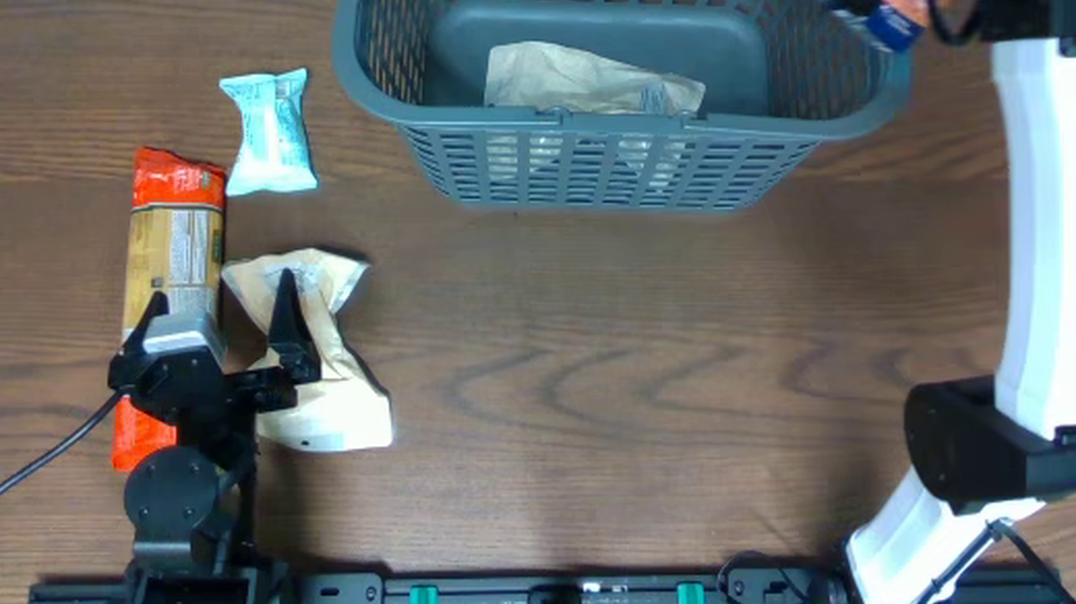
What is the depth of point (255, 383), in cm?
67.5
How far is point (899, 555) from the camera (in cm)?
62.7
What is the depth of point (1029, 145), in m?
0.428
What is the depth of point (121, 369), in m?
0.684
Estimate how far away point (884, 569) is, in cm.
65.1
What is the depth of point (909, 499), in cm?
59.9
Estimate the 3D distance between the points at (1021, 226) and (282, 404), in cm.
52.4
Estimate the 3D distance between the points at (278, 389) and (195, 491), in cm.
12.2
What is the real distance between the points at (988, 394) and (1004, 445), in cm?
6.2
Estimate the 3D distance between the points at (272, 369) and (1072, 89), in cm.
52.7
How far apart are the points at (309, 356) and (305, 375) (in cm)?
3.0
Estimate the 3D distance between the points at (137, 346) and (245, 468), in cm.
12.3
